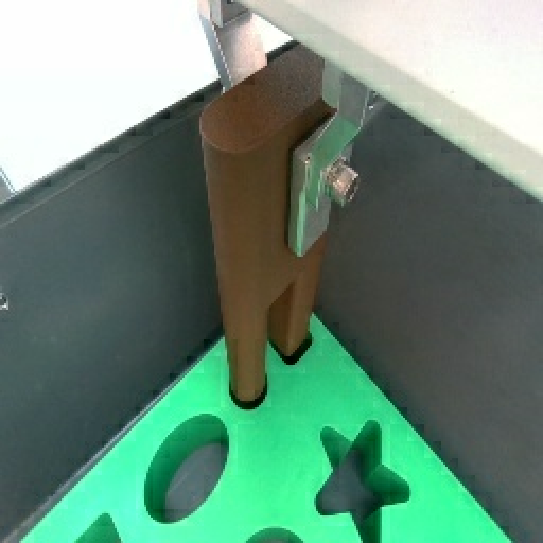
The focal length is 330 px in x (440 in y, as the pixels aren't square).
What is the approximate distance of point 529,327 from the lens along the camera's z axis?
207 mm

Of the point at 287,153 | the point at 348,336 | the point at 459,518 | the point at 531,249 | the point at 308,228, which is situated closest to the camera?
the point at 287,153

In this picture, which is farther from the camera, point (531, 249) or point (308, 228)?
point (531, 249)

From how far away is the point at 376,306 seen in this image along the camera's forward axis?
0.264 metres

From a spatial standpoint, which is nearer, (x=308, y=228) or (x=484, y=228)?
(x=308, y=228)

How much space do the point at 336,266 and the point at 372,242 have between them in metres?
0.034

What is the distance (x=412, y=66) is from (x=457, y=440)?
8.92 inches

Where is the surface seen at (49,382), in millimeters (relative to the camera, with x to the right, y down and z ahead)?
(-138, 54, 210)

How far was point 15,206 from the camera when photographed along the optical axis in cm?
17.0

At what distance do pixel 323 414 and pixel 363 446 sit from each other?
0.133ft

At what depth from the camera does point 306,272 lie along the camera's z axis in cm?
18.0

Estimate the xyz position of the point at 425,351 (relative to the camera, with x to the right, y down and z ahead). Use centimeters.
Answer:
(11.8, 4.4, 24.2)

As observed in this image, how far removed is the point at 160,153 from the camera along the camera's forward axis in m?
0.205

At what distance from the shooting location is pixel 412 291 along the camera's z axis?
0.248m

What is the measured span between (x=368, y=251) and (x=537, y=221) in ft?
0.355

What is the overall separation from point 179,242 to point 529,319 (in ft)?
0.766

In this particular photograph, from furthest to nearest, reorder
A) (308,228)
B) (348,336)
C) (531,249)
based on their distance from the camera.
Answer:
(348,336) > (531,249) > (308,228)

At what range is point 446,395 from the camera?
0.234 meters

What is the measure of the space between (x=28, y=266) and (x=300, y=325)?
15.9cm

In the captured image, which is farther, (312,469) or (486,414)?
(486,414)

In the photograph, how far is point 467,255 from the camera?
227 millimetres

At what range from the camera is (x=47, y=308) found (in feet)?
0.639

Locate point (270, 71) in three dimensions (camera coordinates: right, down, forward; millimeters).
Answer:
(2, -57, 124)
